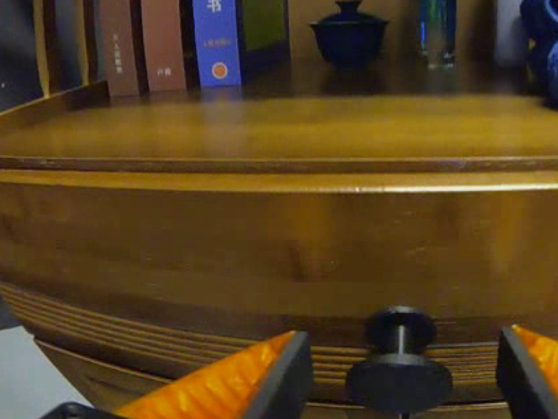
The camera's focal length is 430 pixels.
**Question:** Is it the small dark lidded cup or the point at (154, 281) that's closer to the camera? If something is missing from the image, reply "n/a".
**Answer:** point at (154, 281)

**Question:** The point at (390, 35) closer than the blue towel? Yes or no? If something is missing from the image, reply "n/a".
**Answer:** n/a

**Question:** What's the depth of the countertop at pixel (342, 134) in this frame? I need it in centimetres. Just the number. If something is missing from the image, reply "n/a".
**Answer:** 17.4

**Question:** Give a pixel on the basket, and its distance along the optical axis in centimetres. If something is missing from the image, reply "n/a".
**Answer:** n/a

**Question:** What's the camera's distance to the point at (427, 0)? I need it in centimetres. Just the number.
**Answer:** 33.0

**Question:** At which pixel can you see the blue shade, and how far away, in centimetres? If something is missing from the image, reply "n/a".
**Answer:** n/a

